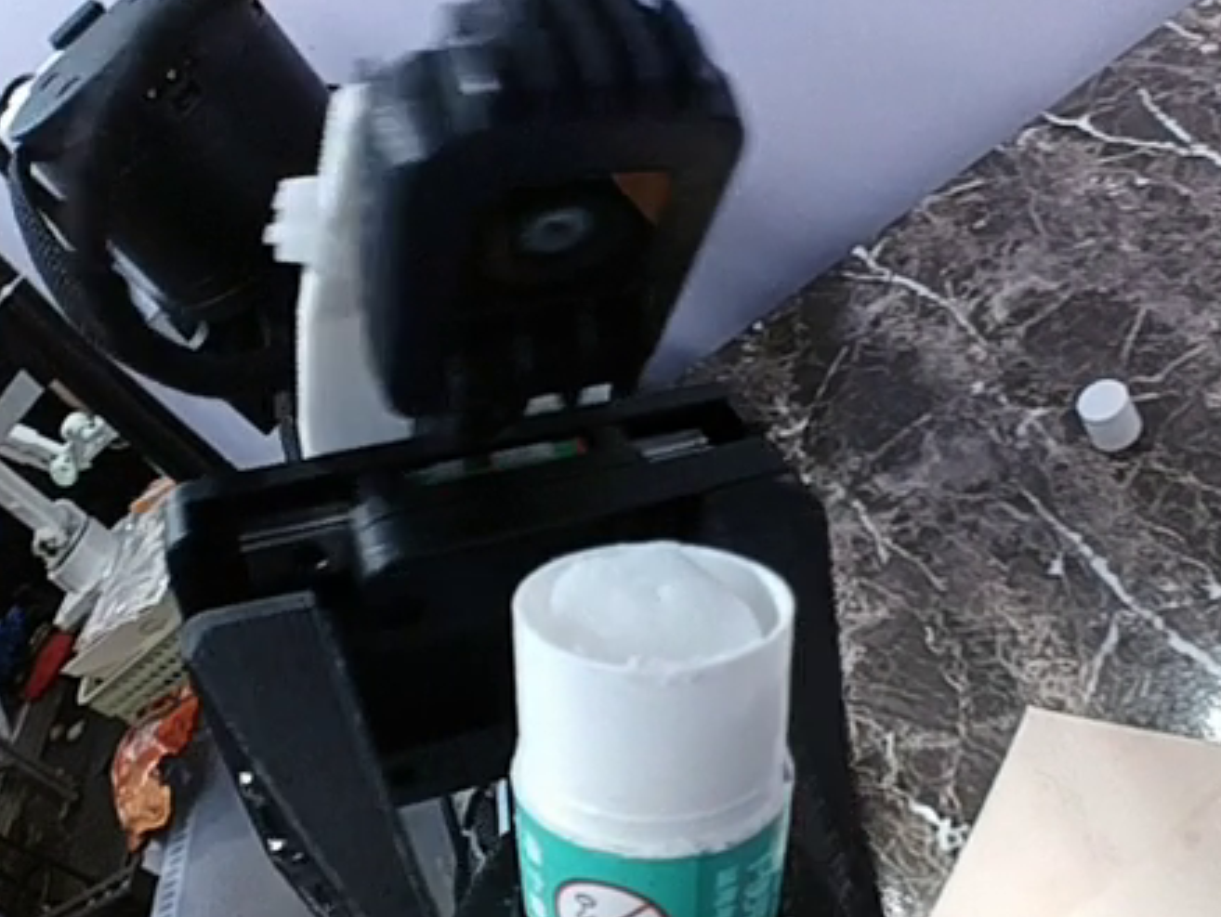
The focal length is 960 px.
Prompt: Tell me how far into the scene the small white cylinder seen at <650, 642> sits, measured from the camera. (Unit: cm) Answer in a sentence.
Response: The camera sees the small white cylinder seen at <650, 642> at a depth of 6.3 cm.

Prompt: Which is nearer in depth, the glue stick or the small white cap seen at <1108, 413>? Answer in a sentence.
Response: Looking at the glue stick and the small white cap seen at <1108, 413>, the camera sits closer to the glue stick.

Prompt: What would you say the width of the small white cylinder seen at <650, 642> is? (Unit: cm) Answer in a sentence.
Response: The small white cylinder seen at <650, 642> has a width of 2.0 cm.

